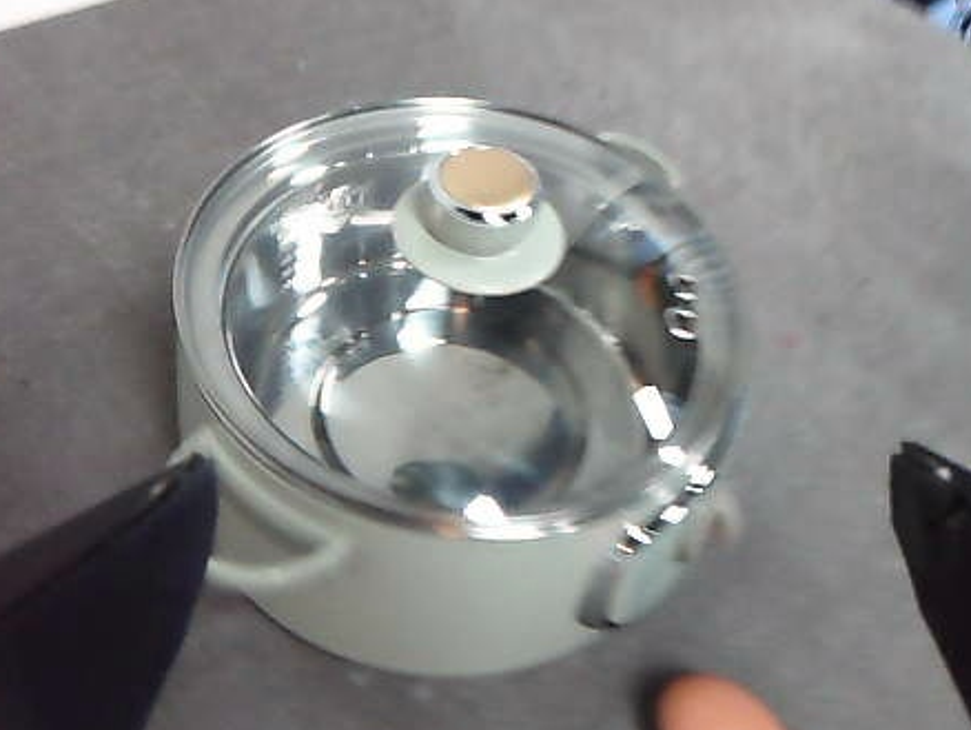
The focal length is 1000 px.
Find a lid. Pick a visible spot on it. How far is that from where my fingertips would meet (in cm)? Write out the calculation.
Where the fingertips would meet: pixel (554, 482), depth ≈ 13.3 cm
Lid: pixel (422, 254), depth ≈ 39.2 cm
Forward = object depth - fingertip depth = 39.2 - 13.3 = 25.9 cm
Right of the fingertips ≈ -5.2 cm
Down from the fingertips ≈ -3.7 cm
Total distance = √(forward² + right² + down²) = √(25.9² + (-5.2)² + (-3.7)²) = 26.7 cm
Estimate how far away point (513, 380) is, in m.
0.534
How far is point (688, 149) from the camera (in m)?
0.750
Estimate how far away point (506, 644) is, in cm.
40.8
